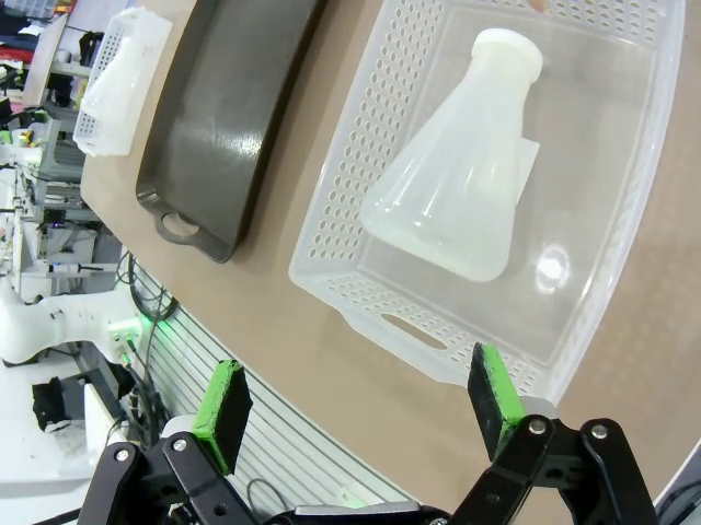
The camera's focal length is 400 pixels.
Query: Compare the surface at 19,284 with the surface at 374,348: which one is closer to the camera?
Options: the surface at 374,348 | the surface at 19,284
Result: the surface at 374,348
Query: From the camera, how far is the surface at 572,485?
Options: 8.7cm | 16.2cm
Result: 8.7cm
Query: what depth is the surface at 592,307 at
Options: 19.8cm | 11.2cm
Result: 19.8cm
